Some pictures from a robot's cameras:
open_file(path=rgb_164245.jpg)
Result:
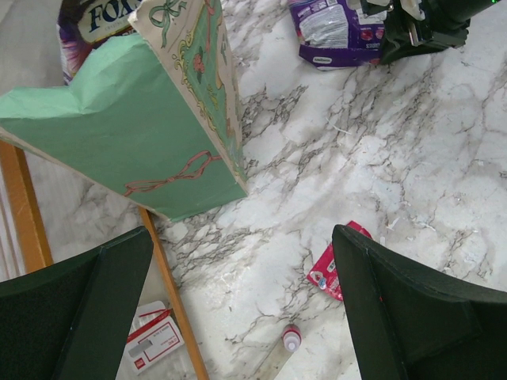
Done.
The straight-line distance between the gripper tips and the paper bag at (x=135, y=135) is 12 cm.
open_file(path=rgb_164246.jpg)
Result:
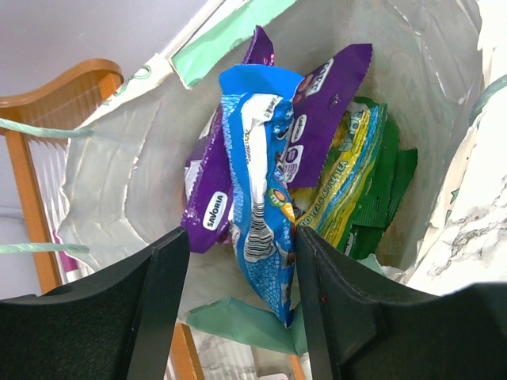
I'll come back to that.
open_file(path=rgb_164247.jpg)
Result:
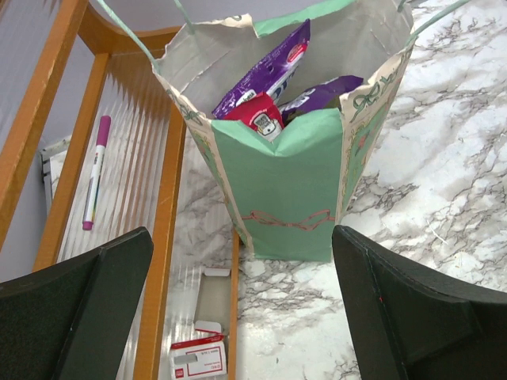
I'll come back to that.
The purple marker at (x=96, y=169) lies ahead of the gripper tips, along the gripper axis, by 16 cm.
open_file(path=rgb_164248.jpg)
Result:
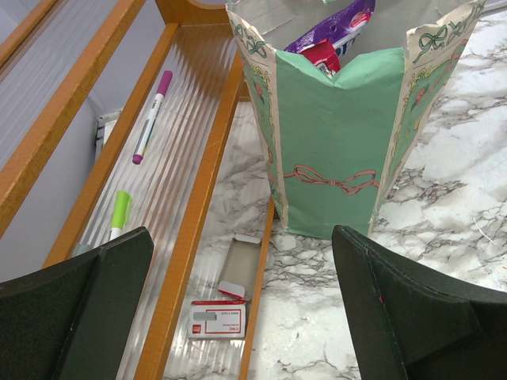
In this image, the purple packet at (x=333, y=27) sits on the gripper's right.
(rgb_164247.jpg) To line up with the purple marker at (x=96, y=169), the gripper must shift left.
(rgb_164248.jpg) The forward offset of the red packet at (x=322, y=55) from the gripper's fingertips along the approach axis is 19 cm.
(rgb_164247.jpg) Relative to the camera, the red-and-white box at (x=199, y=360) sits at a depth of 37 cm.
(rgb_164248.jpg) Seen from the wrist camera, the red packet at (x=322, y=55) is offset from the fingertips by 7 cm to the right.
